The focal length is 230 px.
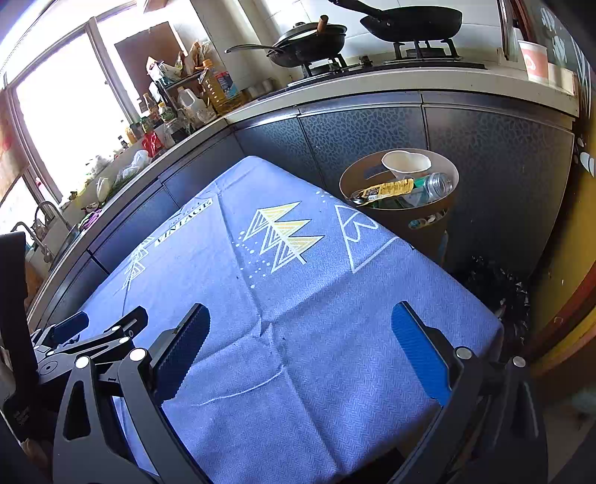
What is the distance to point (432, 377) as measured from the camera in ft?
0.216

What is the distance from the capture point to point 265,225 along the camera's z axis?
326 millimetres

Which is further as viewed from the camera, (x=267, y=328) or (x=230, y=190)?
(x=230, y=190)

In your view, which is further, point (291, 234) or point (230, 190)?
point (230, 190)

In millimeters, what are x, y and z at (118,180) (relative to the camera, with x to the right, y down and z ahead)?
(-952, -334, 889)

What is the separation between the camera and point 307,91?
0.518 meters

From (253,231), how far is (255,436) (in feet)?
0.851

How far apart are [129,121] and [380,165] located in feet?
4.636

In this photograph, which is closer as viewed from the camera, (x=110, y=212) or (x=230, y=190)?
(x=230, y=190)

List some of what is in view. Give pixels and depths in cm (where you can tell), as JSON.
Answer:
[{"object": "white paper cup", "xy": [406, 163], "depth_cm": 36.7}, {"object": "yellow wrapper", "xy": [387, 187], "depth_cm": 34.7}, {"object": "clear plastic bottle", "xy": [431, 186]}, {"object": "brown round trash bin", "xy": [428, 220], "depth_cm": 30.3}]

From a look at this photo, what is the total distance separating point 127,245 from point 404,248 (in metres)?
0.872

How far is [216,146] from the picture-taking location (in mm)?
846

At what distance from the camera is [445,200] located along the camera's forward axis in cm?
27.8

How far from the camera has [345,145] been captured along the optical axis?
1.973 feet

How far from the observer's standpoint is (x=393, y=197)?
31.7 cm

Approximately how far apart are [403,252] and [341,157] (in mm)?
514

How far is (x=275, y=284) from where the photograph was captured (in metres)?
0.247

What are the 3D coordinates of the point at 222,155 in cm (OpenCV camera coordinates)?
(-32.5, -37.0, 87.4)
